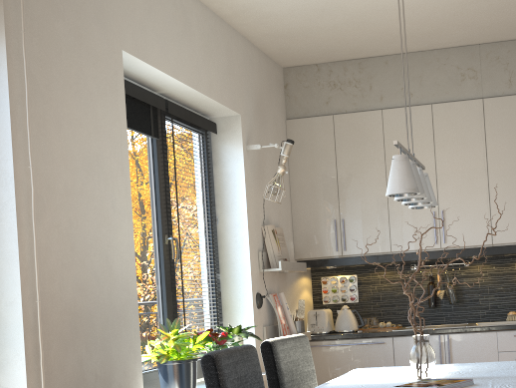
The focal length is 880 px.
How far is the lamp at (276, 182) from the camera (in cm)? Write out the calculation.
Opposite edges: (272, 143), (273, 202)
Actual size ~ 36.8 cm
Apparent size = sqrt((273 - 272)**2 + (202 - 143)**2) = 59 px
Distance = focal length * actual size / apparent size = 880 * 36.8 / 59 = 548.9 cm
